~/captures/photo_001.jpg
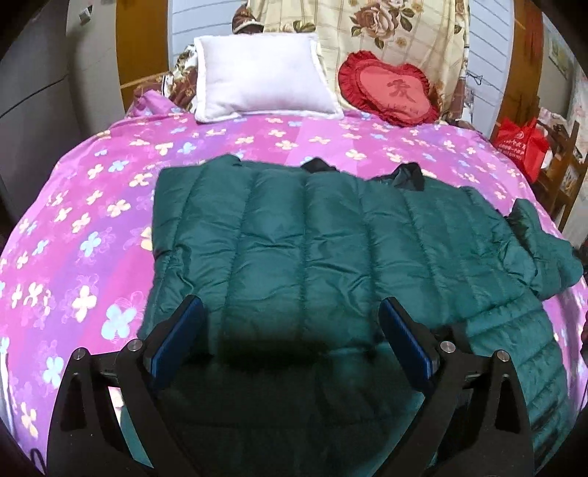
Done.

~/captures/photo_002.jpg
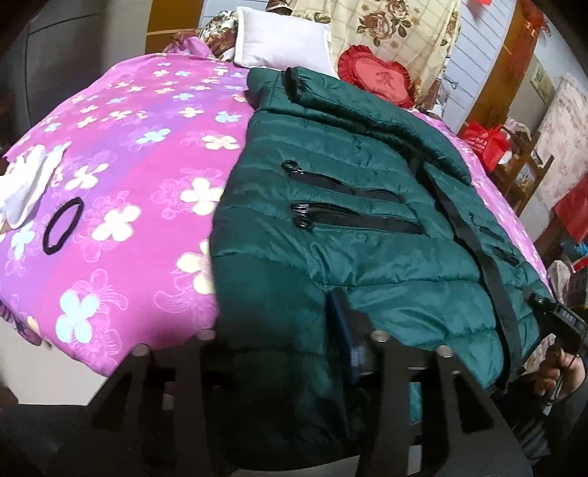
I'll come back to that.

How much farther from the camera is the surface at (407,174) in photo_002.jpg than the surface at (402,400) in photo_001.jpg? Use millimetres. 136
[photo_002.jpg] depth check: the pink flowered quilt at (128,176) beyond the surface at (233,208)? yes
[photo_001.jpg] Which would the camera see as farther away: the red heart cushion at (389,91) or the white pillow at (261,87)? red heart cushion
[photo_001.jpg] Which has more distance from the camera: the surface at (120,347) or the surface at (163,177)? surface at (163,177)
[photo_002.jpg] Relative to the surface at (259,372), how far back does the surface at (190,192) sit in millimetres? 94
